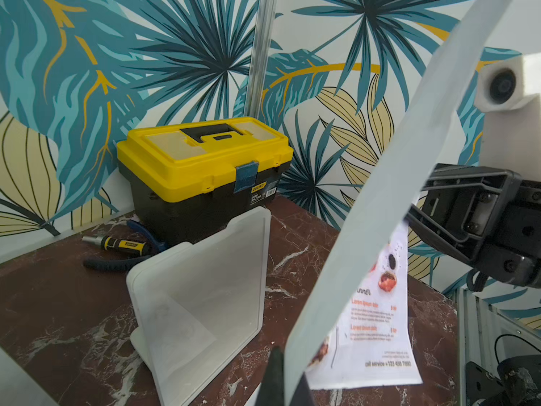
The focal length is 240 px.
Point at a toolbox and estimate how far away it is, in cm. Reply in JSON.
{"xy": [202, 171], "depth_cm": 42.8}
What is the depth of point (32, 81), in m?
0.356
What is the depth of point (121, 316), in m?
0.377
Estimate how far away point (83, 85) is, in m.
0.408
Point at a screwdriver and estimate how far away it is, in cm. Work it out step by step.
Position in the image: (110, 243)
Endpoints: (82, 238), (148, 251)
Apparent size = sqrt((148 - 82)**2 + (251 - 238)**2) = 67 px
Physical size ~ 12.1 cm
Distance = focal length * physical size / apparent size = 240 * 12.1 / 67 = 43.3 cm
